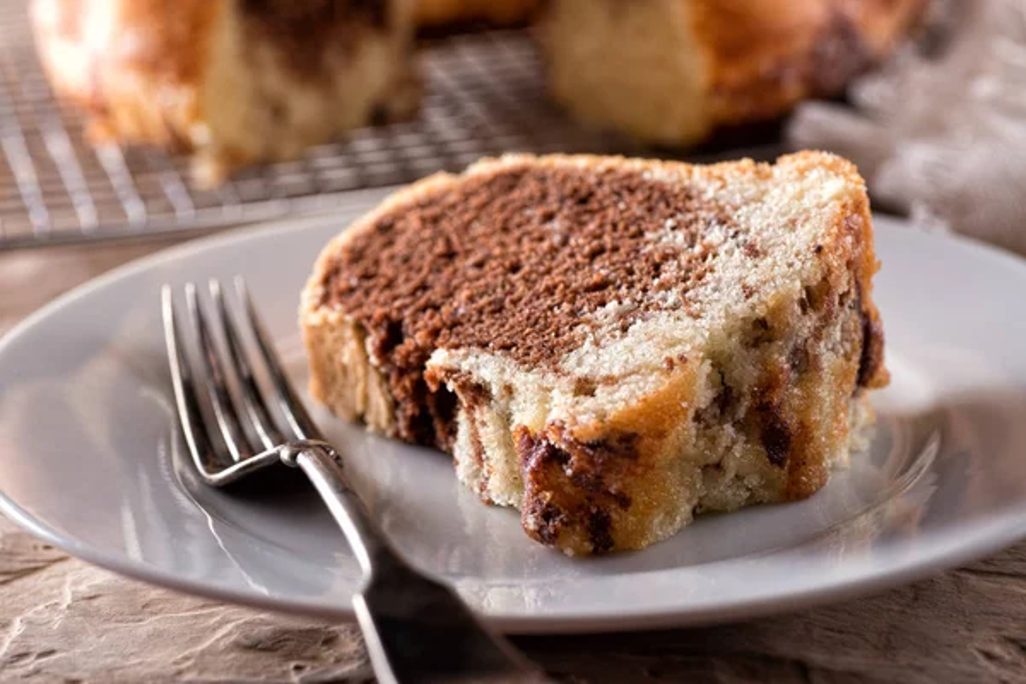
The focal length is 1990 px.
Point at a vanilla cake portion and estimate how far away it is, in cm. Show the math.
Location: (609, 332)
Edges: (306, 332), (881, 337)
Apparent span = sqrt((881 - 306)**2 + (337 - 332)**2) = 575 px
True span ~ 9.8 cm
Depth = focal length * true span / apparent span = 1990 * 9.8 / 575 = 33.9 cm
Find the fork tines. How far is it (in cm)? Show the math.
Location: (218, 382)
Edges: (190, 283), (255, 464)
Apparent span = sqrt((255 - 190)**2 + (464 - 283)**2) = 192 px
True span ~ 3.5 cm
Depth = focal length * true span / apparent span = 1990 * 3.5 / 192 = 36.3 cm
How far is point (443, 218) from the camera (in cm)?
38.9
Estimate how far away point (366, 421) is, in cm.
36.8
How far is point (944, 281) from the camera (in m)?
0.396
